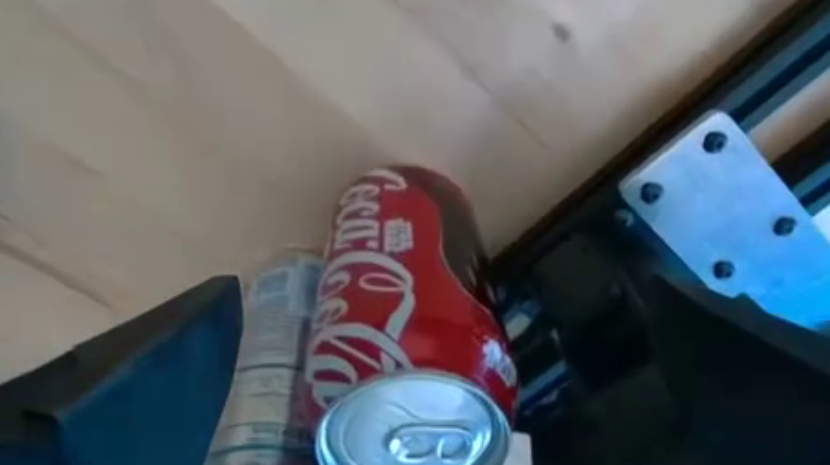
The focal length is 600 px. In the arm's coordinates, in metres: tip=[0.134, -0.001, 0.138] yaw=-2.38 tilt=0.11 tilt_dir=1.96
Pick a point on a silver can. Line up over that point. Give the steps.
Silver can: at (270, 407)
Where the gripper would land: (439, 83)
Gap right in the image ≈ -0.057 m
Gap up in the image ≈ -0.090 m
Image right, in the arm's axes = (cos(yaw), sin(yaw)) = (cos(-2.38), sin(-2.38)) = (-0.724, -0.690)
Image up, in the arm's axes = (-sin(yaw), cos(yaw)) = (0.690, -0.724)
Move = gap right * image right + gap up * image up = -0.057 * (-0.724, -0.690) + (-0.090) * (0.690, -0.724) = (-0.021, 0.104) m
Goal = tip + move = (0.134, -0.001) + (-0.021, 0.104) = (0.113, 0.103) m
Distance to move = sqrt((-0.021)^2 + 0.104^2) = 0.106 m
Lined up before moving (within 0.02 m)? 0.106 >= 0.02, so no
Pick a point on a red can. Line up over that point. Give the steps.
Red can: at (405, 339)
Where the gripper would land: (439, 83)
Gap right in the image ≈ -0.010 m
Gap up in the image ≈ -0.041 m
Image right, in the arm's axes = (cos(yaw), sin(yaw)) = (cos(-2.38), sin(-2.38)) = (-0.724, -0.690)
Image up, in the arm's axes = (-sin(yaw), cos(yaw)) = (0.690, -0.724)
Move = gap right * image right + gap up * image up = -0.010 * (-0.724, -0.690) + (-0.041) * (0.690, -0.724) = (-0.021, 0.037) m
Goal = tip + move = (0.134, -0.001) + (-0.021, 0.037) = (0.113, 0.036) m
Distance to move = sqrt((-0.021)^2 + 0.037^2) = 0.043 m
Lined up before moving (within 0.02 m)? 0.043 >= 0.02, so no
